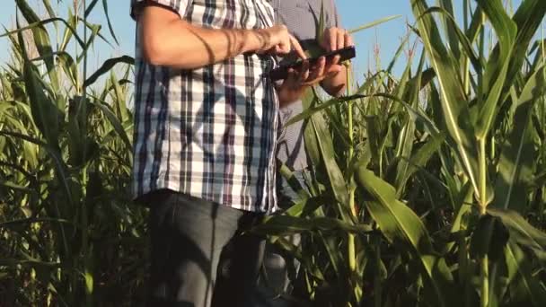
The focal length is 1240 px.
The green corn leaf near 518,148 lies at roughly 284 centimeters from the camera.
